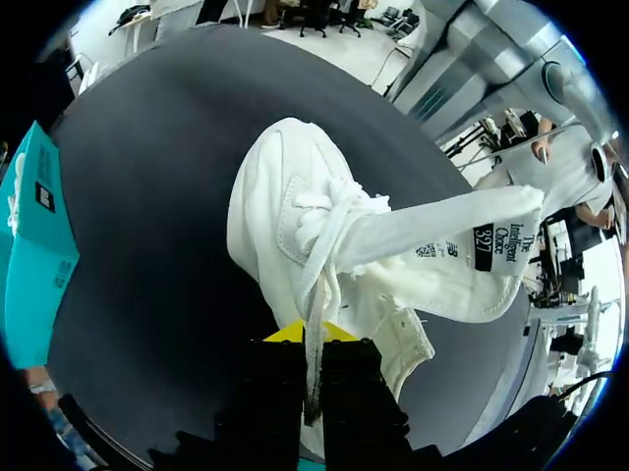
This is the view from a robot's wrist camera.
Question: The surface at (473, 139) and the surface at (169, 374): which is further from the camera?
(a) the surface at (169, 374)
(b) the surface at (473, 139)
Answer: b

Question: What distance is the surface at (344, 88) from the camera at?
(a) 64.4 cm
(b) 35.9 cm
Answer: b

Question: Let me know the depth of the surface at (188, 264).
(a) 33.1 cm
(b) 20.7 cm
(c) 8.1 cm
(d) 12.9 cm
Answer: b

Question: The surface at (359, 129) and the surface at (431, 374): which is further from the camera?
(a) the surface at (431, 374)
(b) the surface at (359, 129)
Answer: b

